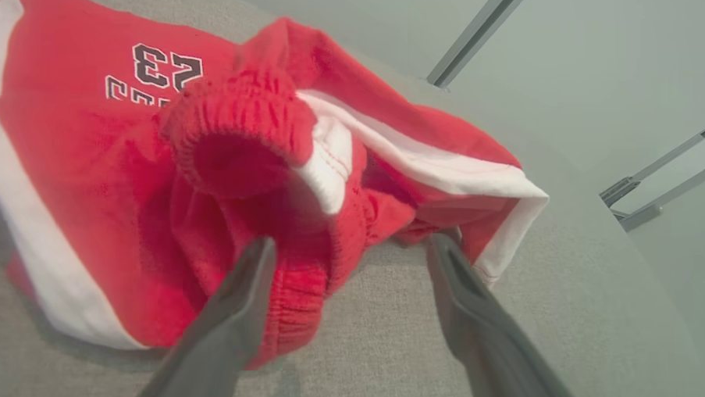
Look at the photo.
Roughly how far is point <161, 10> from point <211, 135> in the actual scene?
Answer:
22.4 cm
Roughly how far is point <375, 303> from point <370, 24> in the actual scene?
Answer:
61.8 cm
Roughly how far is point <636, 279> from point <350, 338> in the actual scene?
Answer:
40.8 cm
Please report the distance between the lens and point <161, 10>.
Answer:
26.1 cm
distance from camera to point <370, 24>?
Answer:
69.8 cm
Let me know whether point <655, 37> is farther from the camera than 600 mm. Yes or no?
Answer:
Yes
